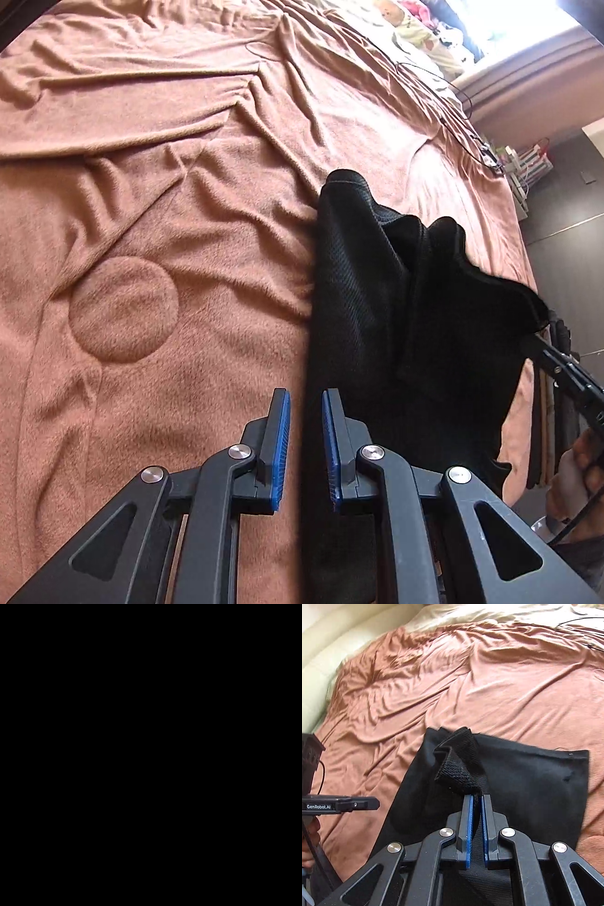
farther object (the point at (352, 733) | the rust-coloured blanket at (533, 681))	the point at (352, 733)
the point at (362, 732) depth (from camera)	462mm
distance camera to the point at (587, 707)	242mm
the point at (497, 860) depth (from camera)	65mm
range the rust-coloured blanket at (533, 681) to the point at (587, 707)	134mm
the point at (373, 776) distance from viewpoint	331mm
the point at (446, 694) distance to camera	416mm
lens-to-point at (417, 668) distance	572mm
